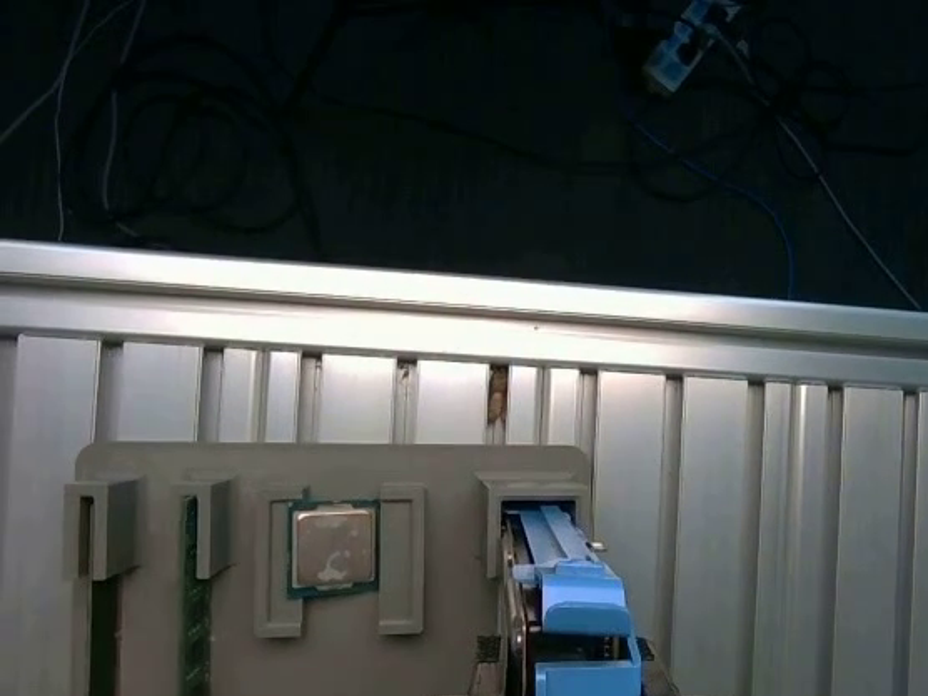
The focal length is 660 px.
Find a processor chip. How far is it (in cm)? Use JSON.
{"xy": [331, 534], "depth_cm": 26.3}
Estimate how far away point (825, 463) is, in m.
0.314
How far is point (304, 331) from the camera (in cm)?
28.2
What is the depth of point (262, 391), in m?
0.279
